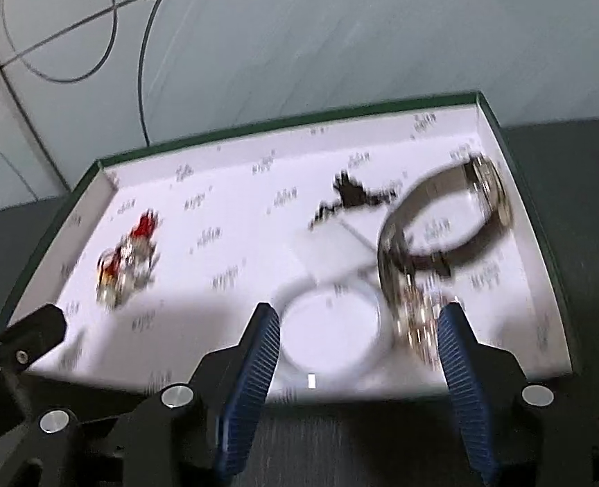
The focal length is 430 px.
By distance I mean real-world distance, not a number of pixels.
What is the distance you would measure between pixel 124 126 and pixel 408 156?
0.288 metres

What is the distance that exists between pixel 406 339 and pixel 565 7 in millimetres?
285

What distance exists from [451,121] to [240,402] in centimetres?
26.1

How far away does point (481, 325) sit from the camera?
0.621 feet

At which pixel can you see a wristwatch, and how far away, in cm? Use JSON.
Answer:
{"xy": [449, 218], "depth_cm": 24.1}

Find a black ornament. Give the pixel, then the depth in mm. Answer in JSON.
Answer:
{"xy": [356, 194], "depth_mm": 270}

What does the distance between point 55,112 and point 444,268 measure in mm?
421

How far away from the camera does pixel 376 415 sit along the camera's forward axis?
0.178m

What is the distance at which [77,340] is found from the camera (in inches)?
10.14

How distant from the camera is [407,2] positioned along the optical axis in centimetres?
27.9

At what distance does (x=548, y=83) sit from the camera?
0.303m

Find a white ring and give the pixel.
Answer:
[331, 322]

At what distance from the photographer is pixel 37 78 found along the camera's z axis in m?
0.367

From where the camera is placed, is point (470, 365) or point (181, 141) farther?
point (181, 141)

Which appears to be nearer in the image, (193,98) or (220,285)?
(220,285)

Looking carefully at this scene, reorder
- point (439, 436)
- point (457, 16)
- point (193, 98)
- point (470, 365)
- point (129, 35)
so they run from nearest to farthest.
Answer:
1. point (470, 365)
2. point (439, 436)
3. point (457, 16)
4. point (129, 35)
5. point (193, 98)

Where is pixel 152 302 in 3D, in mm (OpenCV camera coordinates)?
(-95, 39, 262)

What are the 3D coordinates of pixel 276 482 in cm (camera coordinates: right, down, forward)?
(-1.3, 10.5, 16.8)

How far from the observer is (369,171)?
0.954 feet

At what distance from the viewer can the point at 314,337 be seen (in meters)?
0.215
